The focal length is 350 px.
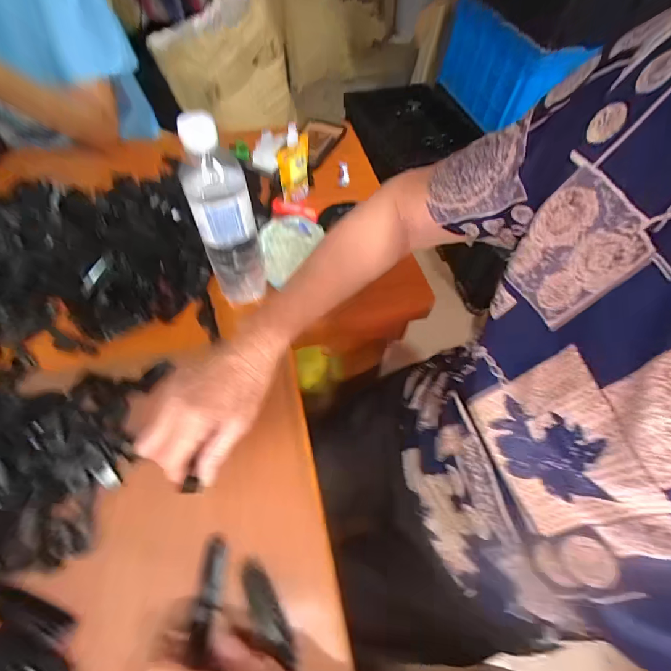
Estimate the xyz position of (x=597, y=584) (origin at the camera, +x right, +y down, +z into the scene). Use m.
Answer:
(0.169, 0.160, 0.223)

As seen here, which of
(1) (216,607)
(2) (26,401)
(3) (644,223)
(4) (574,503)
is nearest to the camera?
(3) (644,223)

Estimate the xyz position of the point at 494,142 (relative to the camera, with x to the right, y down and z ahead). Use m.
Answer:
(0.116, -0.141, 0.253)

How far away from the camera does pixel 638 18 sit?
3.748 feet

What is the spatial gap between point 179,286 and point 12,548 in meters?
0.292

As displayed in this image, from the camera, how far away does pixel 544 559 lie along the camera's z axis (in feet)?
0.862

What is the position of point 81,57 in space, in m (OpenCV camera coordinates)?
(-0.412, -0.451, 0.564)

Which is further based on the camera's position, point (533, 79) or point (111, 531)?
point (533, 79)

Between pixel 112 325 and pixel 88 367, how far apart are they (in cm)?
5.4

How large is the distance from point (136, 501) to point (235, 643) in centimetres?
15.4

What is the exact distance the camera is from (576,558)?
23.5 centimetres

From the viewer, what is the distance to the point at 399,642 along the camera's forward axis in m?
0.367

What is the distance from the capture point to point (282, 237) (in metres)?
0.436

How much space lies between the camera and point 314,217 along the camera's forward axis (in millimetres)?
527

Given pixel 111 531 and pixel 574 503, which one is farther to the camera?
pixel 111 531

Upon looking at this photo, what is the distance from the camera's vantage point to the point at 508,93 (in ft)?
4.111

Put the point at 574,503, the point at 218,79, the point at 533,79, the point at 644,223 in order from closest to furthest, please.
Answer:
the point at 644,223, the point at 574,503, the point at 218,79, the point at 533,79

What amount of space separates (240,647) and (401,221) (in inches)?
14.84

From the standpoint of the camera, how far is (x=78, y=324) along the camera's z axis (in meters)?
0.414

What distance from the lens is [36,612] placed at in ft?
0.906

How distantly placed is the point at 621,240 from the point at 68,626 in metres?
0.474

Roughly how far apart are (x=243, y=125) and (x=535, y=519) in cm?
116.5
